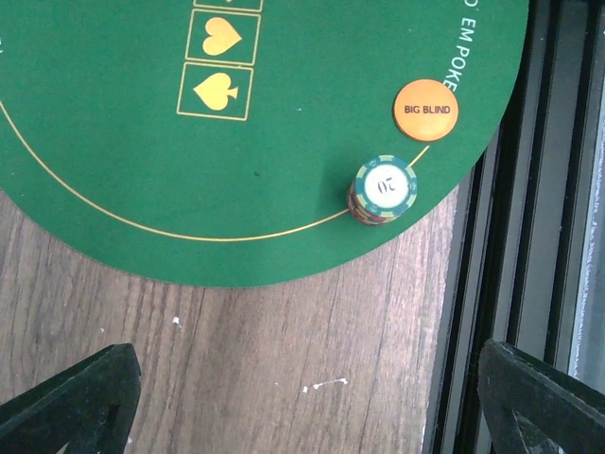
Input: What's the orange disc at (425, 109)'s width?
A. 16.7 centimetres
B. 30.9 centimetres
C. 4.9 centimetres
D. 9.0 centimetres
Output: C.
